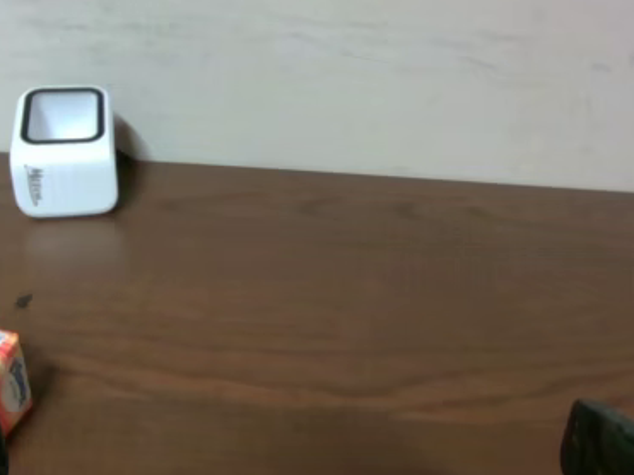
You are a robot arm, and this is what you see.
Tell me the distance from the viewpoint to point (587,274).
18.8 inches
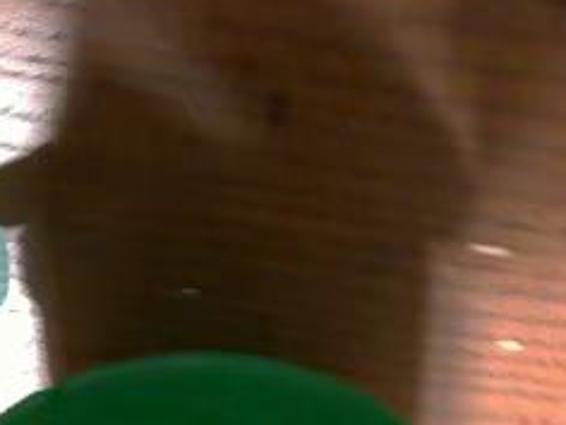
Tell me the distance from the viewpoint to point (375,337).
4.9 inches
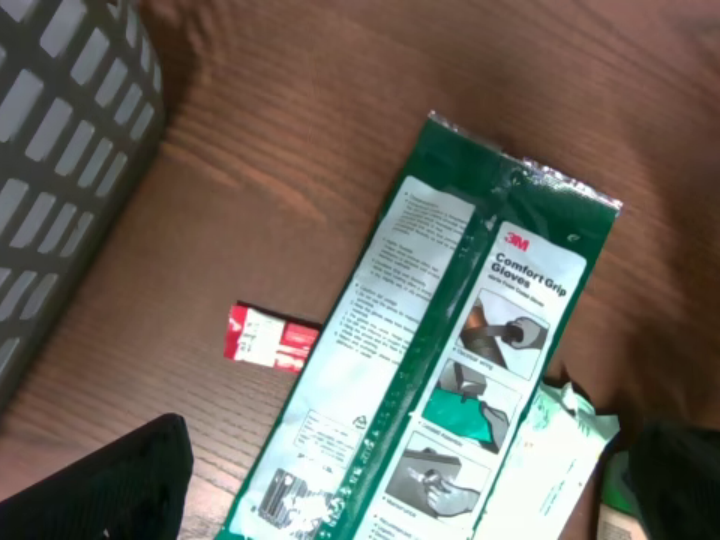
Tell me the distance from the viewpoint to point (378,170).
13.0 inches
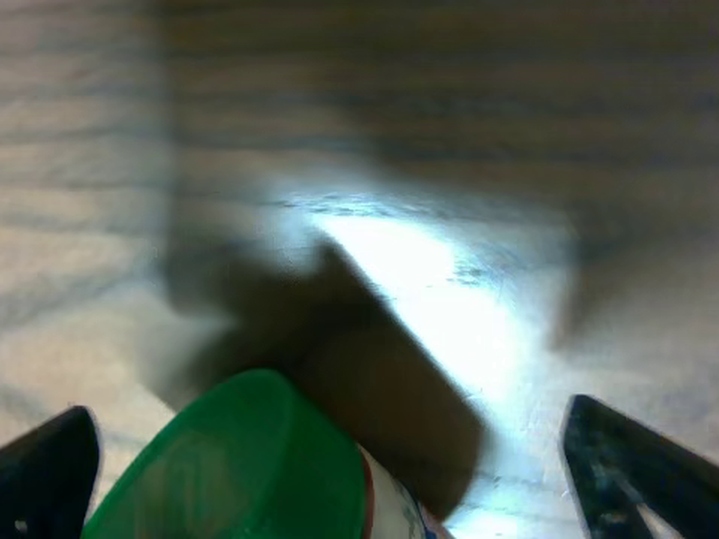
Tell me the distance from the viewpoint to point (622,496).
3.3 inches
